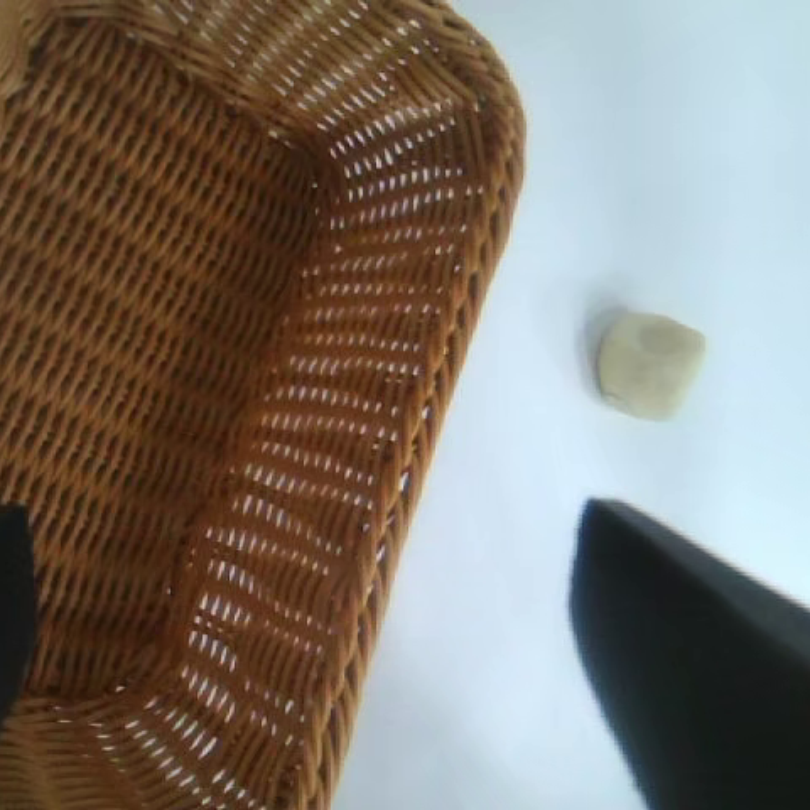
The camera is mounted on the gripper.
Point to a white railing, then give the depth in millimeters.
I'd need a view that shows the white railing, and this one doesn't.
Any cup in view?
no
